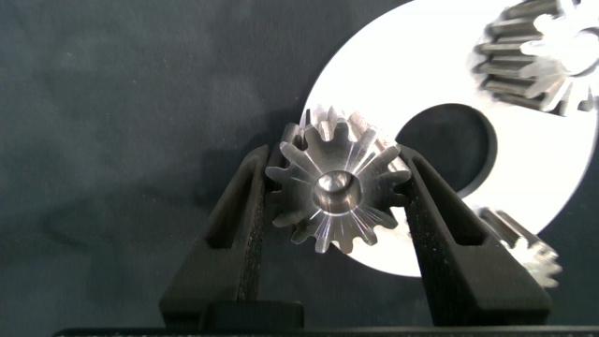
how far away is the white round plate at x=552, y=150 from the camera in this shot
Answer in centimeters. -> The camera is 14.1 centimeters from the white round plate at x=552, y=150.
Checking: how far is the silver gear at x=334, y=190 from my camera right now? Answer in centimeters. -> Maybe 10.7 centimeters.
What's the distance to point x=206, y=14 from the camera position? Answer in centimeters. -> Around 12.8 centimeters.
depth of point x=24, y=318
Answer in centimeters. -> Approximately 18.9 centimeters.
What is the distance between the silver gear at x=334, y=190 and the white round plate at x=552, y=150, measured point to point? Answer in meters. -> 0.112 meters
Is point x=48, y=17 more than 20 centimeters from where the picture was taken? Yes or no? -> No.
